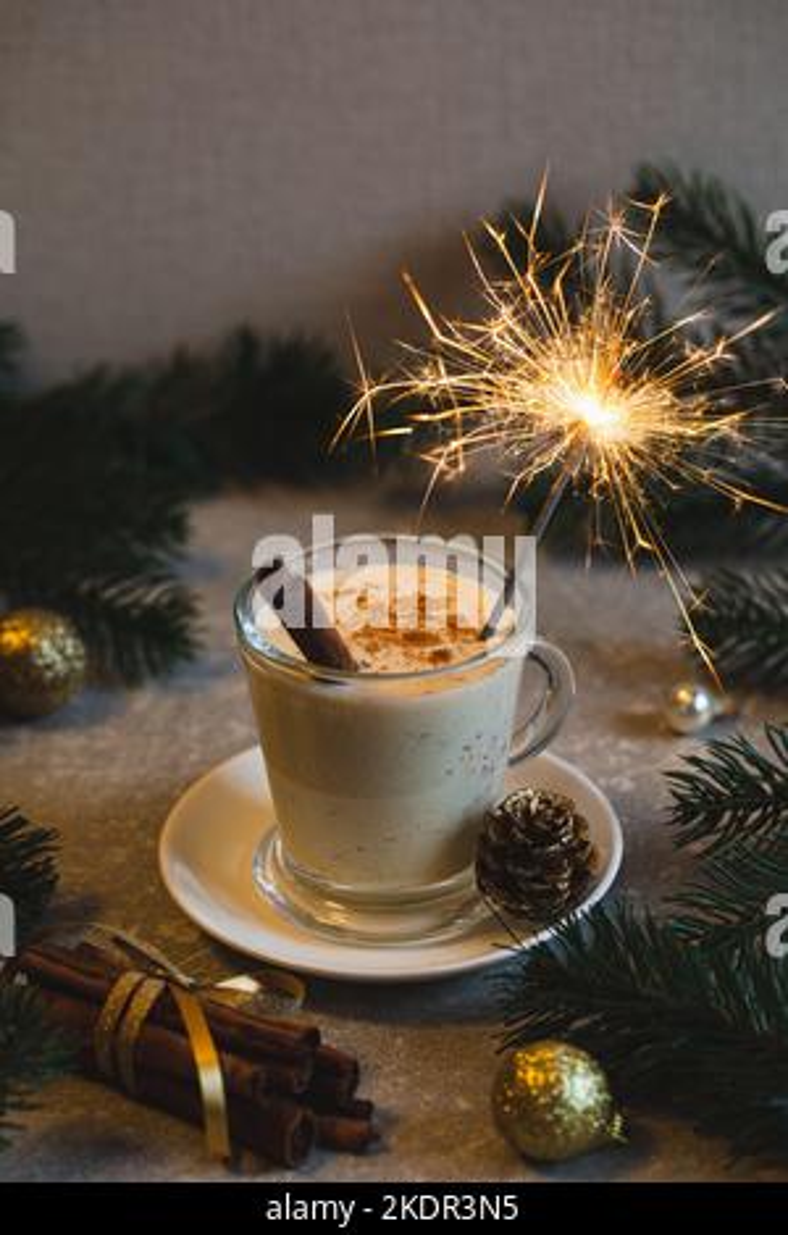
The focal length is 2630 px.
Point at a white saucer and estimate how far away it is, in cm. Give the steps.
Pixel: (271, 936)
Edges: (161, 868), (613, 878)
Apparent size = √((613 - 161)² + (878 - 868)²) = 452 px
Physical size ≈ 14.1 cm
Depth = focal length × physical size / apparent size = 2630 × 14.1 / 452 = 82.0 cm
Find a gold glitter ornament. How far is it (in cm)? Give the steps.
Pixel: (555, 1102)
Edges: (503, 1065), (621, 1139)
Apparent size = √((621 - 503)² + (1139 - 1065)²) = 139 px
Physical size ≈ 3.7 cm
Depth = focal length × physical size / apparent size = 2630 × 3.7 / 139 = 70.0 cm
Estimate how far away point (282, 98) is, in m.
1.066
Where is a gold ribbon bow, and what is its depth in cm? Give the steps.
Pixel: (193, 1015)
Edges: (90, 928), (229, 1157)
Apparent size = √((229 - 90)² + (1157 - 928)²) = 268 px
Physical size ≈ 7.5 cm
Depth = focal length × physical size / apparent size = 2630 × 7.5 / 268 = 73.6 cm
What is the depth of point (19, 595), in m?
0.990
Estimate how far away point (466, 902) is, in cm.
81.4
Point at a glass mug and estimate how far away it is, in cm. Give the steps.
Pixel: (392, 773)
Edges: (319, 926), (487, 563)
Apparent size = √((487 - 319)² + (926 - 563)²) = 400 px
Physical size ≈ 12.1 cm
Depth = focal length × physical size / apparent size = 2630 × 12.1 / 400 = 79.6 cm
